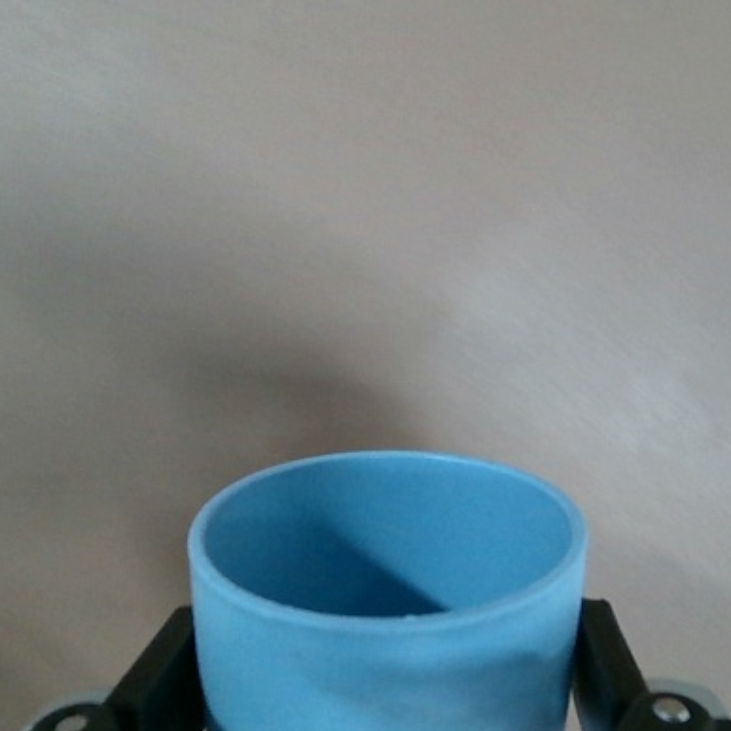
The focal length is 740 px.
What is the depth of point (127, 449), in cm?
28.0
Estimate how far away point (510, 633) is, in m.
0.123
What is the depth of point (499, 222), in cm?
27.7
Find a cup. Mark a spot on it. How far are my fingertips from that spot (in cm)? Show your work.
Where the fingertips would meet: at (393, 629), depth ≈ 16.4 cm
Cup: at (389, 595), depth ≈ 18.5 cm
Ahead = object depth − fingertip depth = 18.5 − 16.4 = 2.1 cm
Right of the fingertips ≈ -0.3 cm
Down from the fingertips ≈ -0.1 cm
Straight-line distance = √(ahead² + right² + down²) = √(2.1² + (-0.3)² + (-0.1)²) = 2.1 cm
